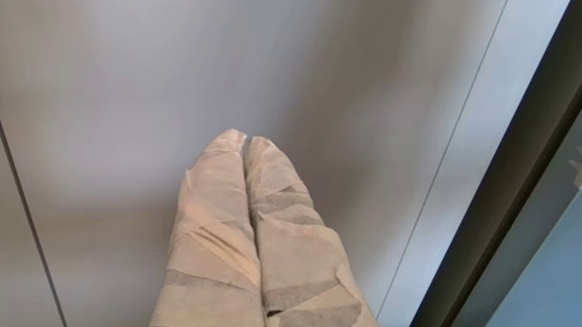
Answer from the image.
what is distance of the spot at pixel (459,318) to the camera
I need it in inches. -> The spot at pixel (459,318) sits about 34.4 inches away.
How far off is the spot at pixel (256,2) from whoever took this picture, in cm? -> Depth: 44.9 centimeters.
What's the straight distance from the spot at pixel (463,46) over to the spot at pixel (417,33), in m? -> ~0.057 meters
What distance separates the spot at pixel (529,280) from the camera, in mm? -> Approximately 754 millimeters.
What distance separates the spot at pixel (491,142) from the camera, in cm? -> 67.7 centimeters or so.
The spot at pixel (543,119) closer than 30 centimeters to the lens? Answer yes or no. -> No.
